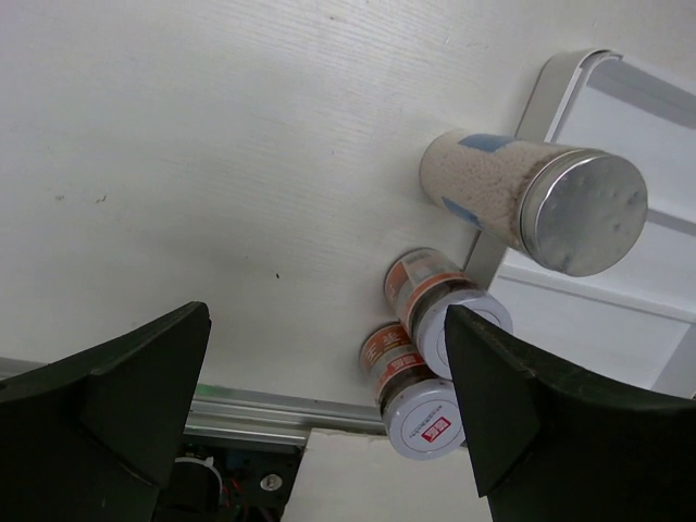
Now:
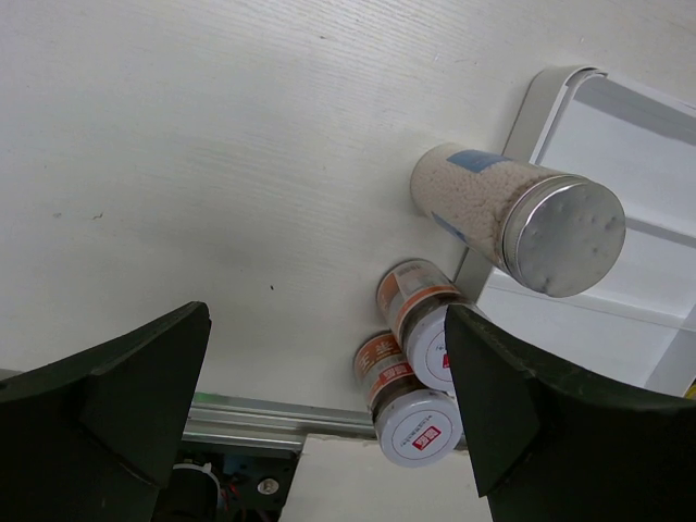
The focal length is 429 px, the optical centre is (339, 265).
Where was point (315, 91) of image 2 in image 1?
[324, 74]
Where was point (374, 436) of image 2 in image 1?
[380, 431]
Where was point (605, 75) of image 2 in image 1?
[620, 57]
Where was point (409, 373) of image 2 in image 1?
[418, 363]
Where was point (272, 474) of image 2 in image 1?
[275, 470]
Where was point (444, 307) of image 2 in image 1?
[454, 294]
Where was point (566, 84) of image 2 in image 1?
[580, 66]
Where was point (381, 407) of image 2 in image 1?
[389, 398]
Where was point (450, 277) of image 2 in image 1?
[460, 266]
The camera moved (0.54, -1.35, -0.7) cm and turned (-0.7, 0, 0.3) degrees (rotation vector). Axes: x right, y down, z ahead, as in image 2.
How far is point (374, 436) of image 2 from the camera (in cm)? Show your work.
Same point in image 1: (380, 431)
Lens distortion: small
With the camera's turn undone = (380, 431) rotated by (0.7, 0, -0.3) degrees = (381, 425)
Shift in y = 425 - 436 = -11 px
Pixels from centre = 425 - 265 = 160 px
Depth = (focal length × move down - pixels from centre × move ahead) / shift = (429 × (-1.35) - 160 × (-0.7)) / (-11) = (-579.15 - (-112)) / (-11) = -467.15 / (-11) = 42.5 cm
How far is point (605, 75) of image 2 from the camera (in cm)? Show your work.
Same point in image 1: (620, 57)
Lens distortion: small
With the camera's turn undone = (620, 57) rotated by (0.7, 0, -0.3) degrees = (621, 49)
Shift in y = 49 - 75 = -26 px
Pixels from centre = 49 - 265 = -216 px
Depth = (focal length × move down - pixels from centre × move ahead) / shift = (429 × (-1.35) - (-216) × (-0.7)) / (-26) = (-579.15 - 151.2) / (-26) = -730.35 / (-26) = 28.1 cm
